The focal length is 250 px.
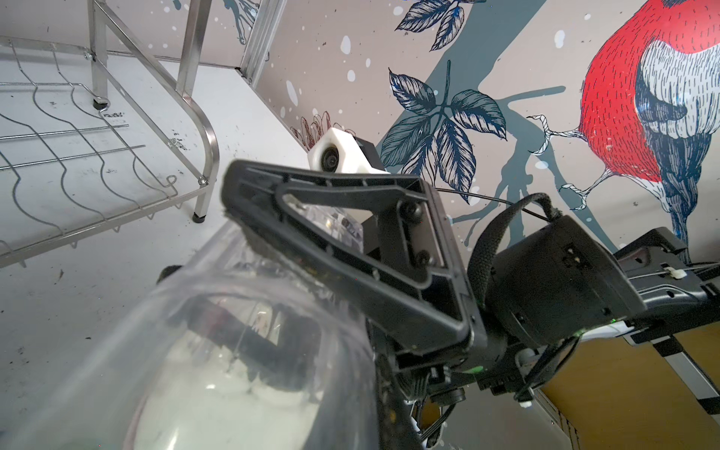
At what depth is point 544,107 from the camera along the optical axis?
46.5cm

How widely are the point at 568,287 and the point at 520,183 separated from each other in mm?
466

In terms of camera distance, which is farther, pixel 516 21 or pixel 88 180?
pixel 516 21

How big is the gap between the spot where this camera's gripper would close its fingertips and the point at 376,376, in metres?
0.016

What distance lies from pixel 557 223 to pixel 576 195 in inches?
18.21

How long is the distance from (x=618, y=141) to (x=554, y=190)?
0.115 metres

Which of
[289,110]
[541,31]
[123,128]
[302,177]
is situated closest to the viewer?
[302,177]

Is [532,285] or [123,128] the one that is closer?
[532,285]

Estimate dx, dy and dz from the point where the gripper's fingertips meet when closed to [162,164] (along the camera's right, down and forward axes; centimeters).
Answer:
(-31.3, -13.3, 31.1)

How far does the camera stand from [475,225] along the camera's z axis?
0.603 meters

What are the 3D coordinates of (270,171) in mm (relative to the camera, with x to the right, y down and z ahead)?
(-26, -13, 75)

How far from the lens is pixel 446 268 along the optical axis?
89 mm

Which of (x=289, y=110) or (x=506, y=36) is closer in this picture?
(x=506, y=36)

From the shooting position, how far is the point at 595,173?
1.523 ft

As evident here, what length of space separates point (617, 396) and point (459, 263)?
843 millimetres

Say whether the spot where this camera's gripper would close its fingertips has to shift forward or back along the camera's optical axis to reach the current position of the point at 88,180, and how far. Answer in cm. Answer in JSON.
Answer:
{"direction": "forward", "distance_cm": 23.6}

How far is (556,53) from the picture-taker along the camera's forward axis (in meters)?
0.433

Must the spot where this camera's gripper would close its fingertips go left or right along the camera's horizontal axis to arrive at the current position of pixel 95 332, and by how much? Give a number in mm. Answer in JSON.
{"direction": "left", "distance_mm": 269}

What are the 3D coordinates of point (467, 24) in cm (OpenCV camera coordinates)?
(20.5, -34.2, 47.6)

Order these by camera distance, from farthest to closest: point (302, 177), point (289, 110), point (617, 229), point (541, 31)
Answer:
point (289, 110) > point (617, 229) > point (541, 31) > point (302, 177)

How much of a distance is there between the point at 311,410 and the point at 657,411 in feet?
2.827

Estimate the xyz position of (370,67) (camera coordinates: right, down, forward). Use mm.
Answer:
(27, -331, 589)

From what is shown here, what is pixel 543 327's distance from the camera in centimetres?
14.2

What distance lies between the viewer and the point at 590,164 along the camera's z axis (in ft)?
1.520

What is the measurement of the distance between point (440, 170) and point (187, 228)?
0.510m

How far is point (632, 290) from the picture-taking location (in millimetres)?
121

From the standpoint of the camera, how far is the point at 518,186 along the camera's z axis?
0.532 metres
